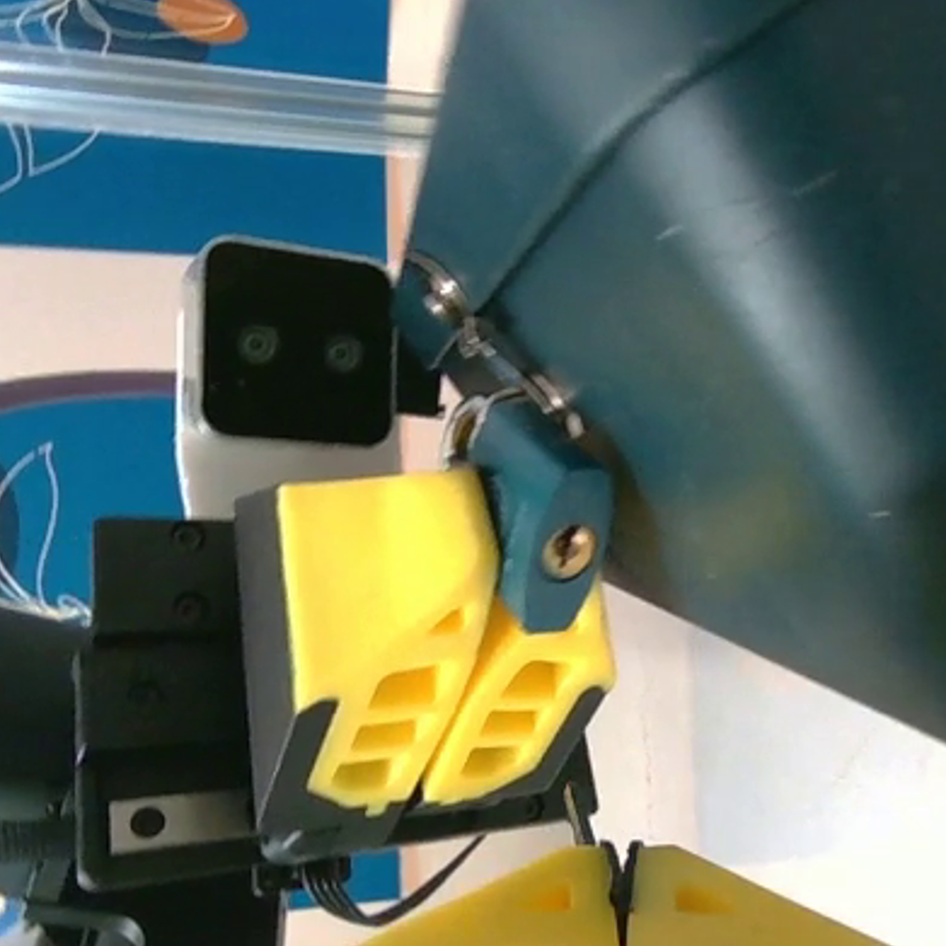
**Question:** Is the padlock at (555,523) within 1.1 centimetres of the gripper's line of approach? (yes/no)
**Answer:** no

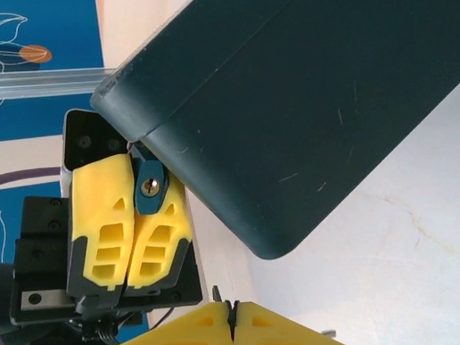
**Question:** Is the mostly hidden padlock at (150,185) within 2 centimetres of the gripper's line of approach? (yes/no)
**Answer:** no

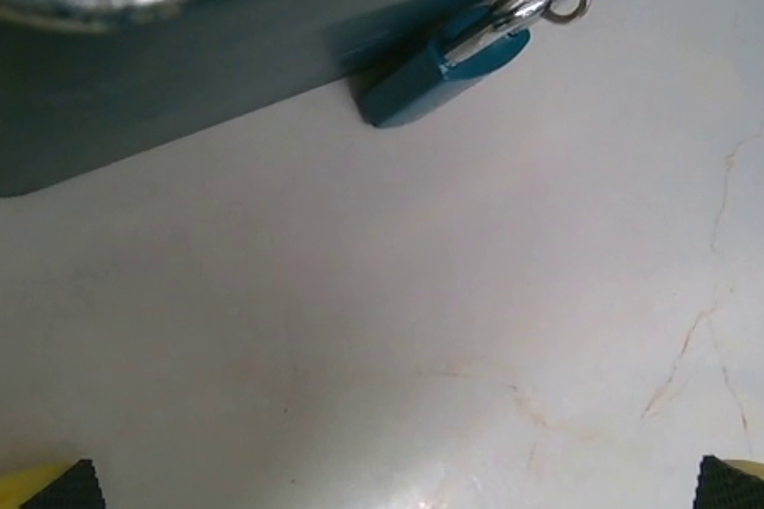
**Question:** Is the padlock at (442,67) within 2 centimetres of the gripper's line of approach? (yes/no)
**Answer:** no

